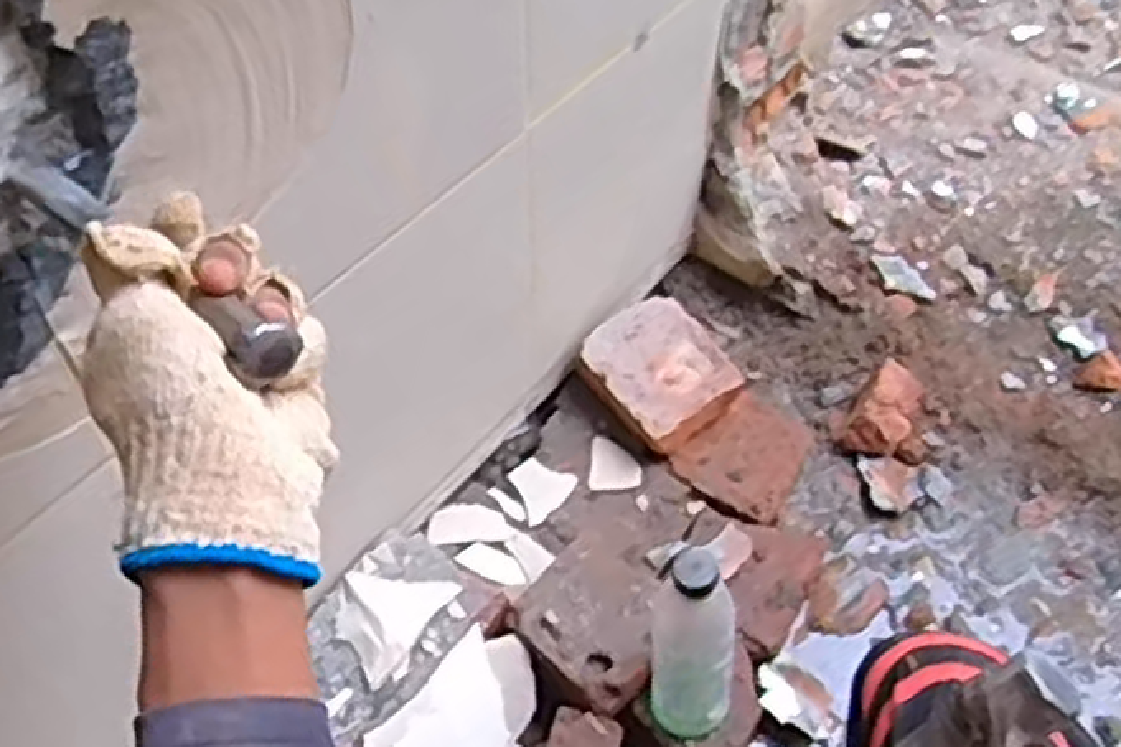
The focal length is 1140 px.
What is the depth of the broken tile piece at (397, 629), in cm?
82.9
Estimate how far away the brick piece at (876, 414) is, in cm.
104.7
